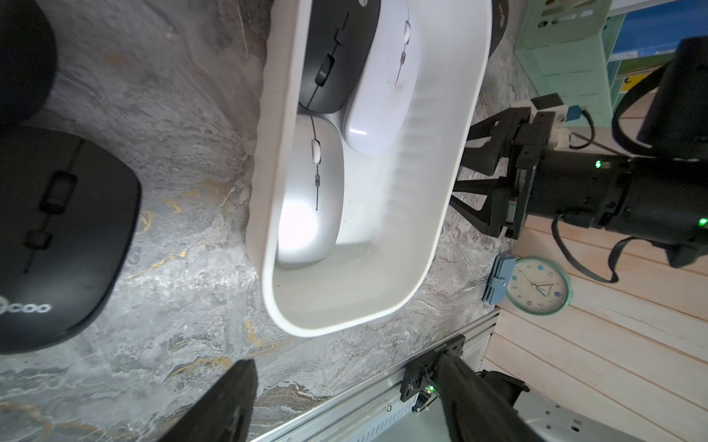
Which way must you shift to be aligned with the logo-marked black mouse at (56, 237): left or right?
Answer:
Going by the photo, left.
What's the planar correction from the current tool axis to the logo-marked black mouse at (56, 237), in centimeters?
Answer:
Shift 12.2 centimeters to the left and 3.7 centimeters up.
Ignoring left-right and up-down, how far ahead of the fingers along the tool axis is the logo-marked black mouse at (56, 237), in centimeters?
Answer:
Approximately 2.9 centimeters.
